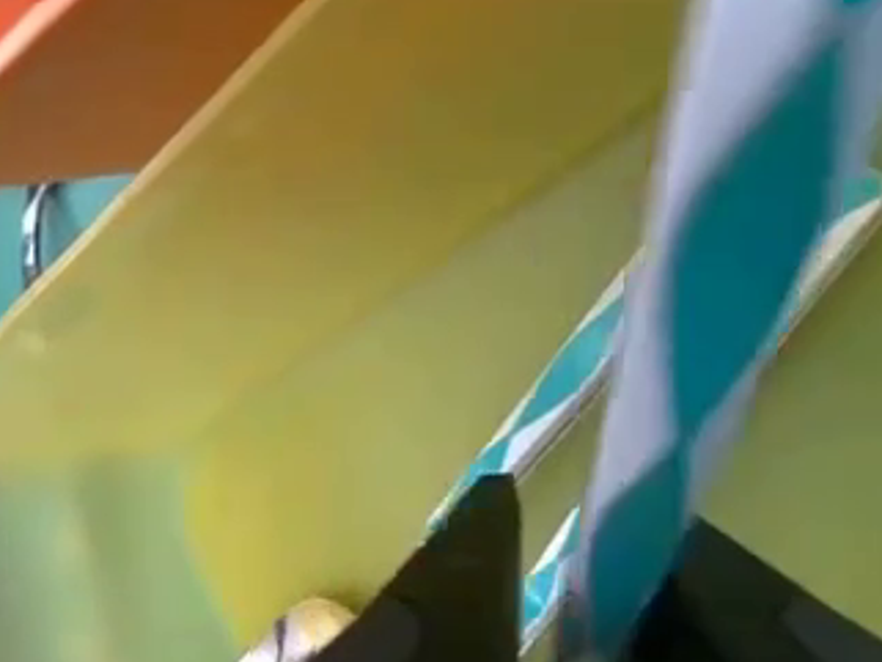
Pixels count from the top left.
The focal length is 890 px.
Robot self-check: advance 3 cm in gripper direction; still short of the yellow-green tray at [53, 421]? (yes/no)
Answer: Yes
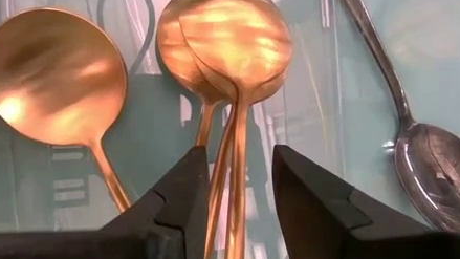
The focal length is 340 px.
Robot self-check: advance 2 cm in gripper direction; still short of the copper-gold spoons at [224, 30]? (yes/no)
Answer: Yes
